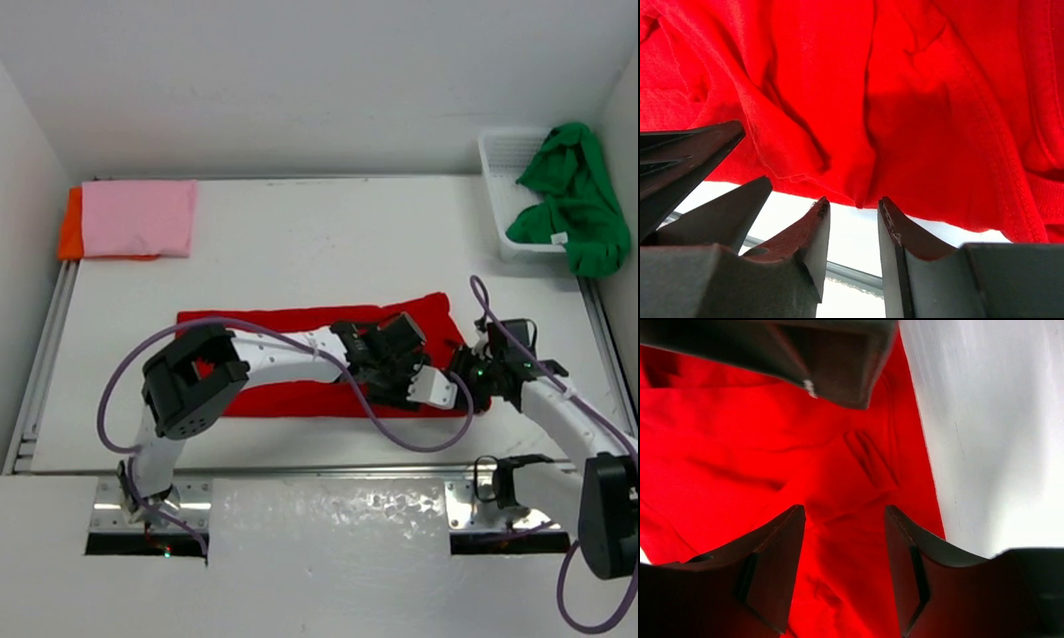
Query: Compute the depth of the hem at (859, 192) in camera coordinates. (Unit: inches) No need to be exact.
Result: 6
